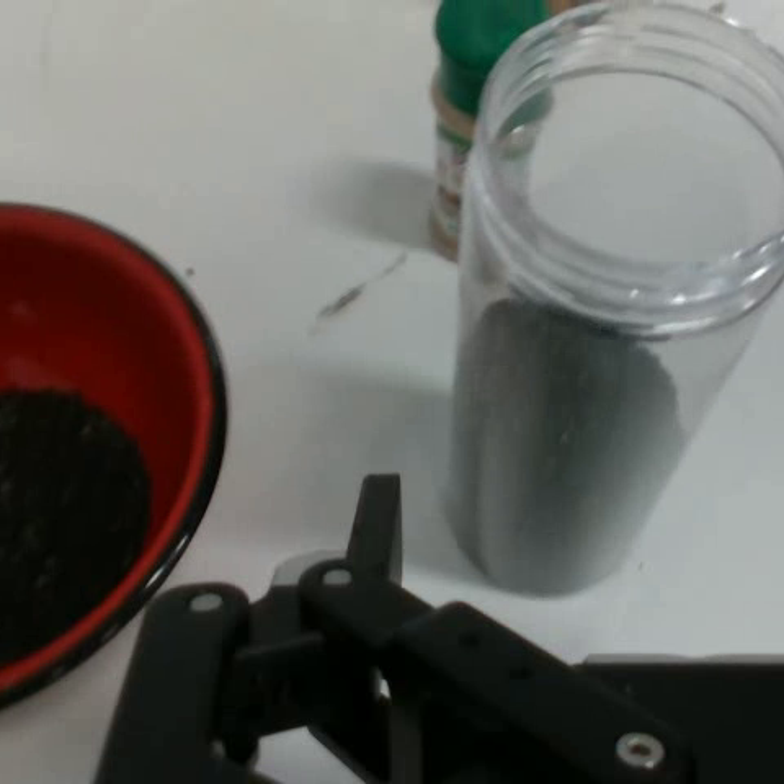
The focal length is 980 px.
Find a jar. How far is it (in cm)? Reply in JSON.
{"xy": [647, 167], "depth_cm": 17.0}
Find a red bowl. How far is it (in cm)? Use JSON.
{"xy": [49, 301], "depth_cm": 32.0}
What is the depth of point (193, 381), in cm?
27.8
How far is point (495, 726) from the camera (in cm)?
10.3
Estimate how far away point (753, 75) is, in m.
0.177
